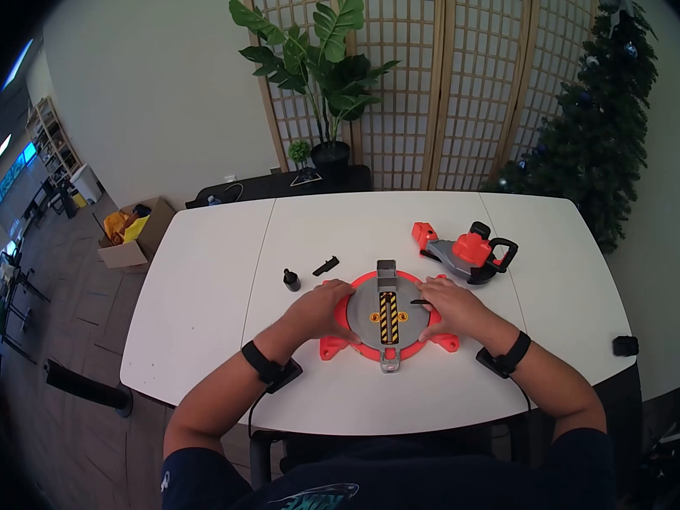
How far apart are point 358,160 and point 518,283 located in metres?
1.03

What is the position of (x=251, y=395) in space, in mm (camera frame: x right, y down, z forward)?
(-130, 197, 317)

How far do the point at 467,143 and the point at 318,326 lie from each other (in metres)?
1.22

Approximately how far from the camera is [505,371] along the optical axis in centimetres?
30.9

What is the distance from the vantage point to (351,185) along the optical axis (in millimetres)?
1245

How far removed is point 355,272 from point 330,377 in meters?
0.23

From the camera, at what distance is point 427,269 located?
0.53 metres

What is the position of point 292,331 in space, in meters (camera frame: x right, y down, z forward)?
(-0.068, 0.107, 0.353)

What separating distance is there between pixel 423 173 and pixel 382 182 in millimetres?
232

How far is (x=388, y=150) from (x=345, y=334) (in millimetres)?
1071

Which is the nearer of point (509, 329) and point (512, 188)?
point (509, 329)

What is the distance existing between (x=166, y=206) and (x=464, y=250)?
1840 millimetres

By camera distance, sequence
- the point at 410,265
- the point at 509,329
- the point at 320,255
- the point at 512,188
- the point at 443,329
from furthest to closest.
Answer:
1. the point at 512,188
2. the point at 320,255
3. the point at 410,265
4. the point at 443,329
5. the point at 509,329

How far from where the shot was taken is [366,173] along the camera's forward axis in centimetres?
124.5

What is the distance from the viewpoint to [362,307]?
470 millimetres

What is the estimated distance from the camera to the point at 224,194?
1265 mm

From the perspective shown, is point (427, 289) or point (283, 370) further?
point (427, 289)

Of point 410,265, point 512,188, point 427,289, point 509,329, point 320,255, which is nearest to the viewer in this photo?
point 509,329

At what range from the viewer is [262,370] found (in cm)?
32.9

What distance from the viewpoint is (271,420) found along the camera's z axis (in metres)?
0.40

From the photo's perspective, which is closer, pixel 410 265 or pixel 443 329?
pixel 443 329

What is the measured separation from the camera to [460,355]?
42.8 cm

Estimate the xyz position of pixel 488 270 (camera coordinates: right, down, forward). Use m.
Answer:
(0.309, 0.031, 0.480)
